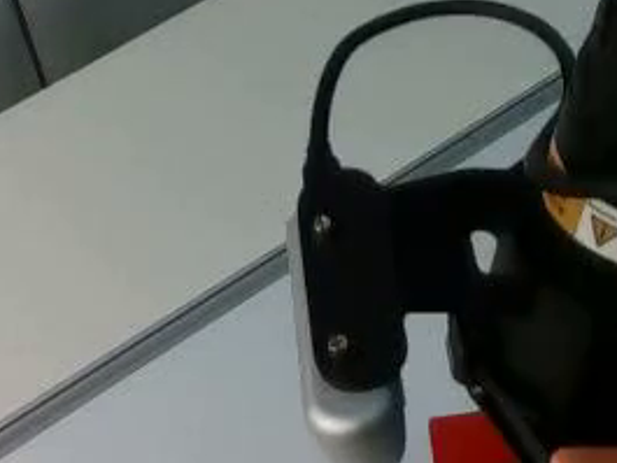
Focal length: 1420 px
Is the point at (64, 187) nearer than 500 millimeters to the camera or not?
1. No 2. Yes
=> 1.
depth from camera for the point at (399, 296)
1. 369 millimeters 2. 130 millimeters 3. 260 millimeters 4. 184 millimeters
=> 1.
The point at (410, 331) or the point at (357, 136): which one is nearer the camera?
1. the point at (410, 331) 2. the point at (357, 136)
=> 1.
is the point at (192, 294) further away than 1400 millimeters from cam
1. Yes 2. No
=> 2.
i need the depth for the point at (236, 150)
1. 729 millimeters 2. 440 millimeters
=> 1.
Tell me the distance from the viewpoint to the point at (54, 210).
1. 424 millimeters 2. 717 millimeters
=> 2.
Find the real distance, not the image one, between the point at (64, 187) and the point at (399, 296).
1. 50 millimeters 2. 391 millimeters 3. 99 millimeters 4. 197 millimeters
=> 2.
